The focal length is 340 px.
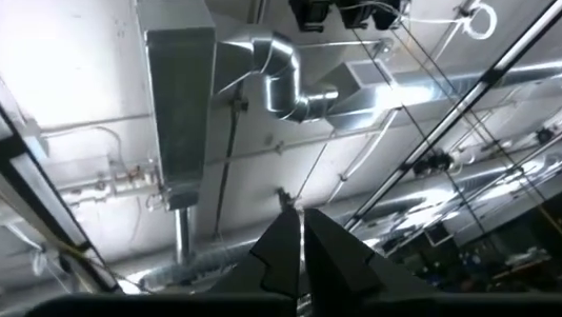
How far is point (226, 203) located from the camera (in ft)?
6.943

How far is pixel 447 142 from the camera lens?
250.0cm

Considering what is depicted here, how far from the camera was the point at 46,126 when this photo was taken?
3.677ft

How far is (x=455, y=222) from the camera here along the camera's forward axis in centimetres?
387.3

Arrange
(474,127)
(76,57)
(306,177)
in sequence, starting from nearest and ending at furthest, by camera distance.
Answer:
(76,57)
(306,177)
(474,127)

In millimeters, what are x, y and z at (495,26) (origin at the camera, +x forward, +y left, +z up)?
(1509, -932, 572)

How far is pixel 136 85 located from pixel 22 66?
0.308 metres

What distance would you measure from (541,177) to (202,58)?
146.75 inches

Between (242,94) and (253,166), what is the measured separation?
571mm

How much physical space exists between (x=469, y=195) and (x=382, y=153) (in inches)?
61.88

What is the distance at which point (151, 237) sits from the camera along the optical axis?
2.120m

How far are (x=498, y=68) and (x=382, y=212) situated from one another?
62.15 inches

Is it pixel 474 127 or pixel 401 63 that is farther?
pixel 474 127

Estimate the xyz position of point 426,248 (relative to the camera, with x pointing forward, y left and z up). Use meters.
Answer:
(3.966, -1.684, -1.036)

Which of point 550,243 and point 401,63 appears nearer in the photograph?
point 401,63

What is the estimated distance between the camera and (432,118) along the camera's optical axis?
209.3 cm

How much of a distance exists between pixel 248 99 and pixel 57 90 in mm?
683

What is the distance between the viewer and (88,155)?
1302mm

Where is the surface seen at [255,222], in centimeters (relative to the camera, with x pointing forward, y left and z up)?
(251.4, 19.1, -47.4)

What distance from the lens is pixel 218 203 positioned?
2081 mm

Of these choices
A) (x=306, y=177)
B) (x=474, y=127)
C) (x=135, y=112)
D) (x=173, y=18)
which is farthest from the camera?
(x=474, y=127)

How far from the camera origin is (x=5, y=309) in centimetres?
219.8

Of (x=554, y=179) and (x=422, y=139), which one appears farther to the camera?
(x=554, y=179)
